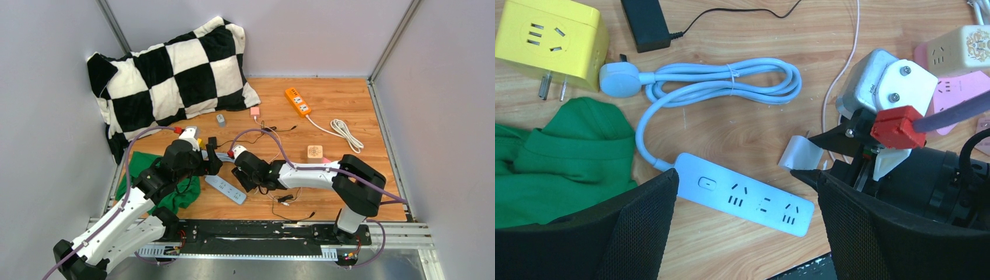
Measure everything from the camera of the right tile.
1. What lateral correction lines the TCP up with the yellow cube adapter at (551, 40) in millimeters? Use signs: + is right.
-150
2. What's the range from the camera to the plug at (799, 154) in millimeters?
300
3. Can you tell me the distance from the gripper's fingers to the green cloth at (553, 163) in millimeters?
169
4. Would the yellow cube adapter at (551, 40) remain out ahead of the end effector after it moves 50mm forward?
yes
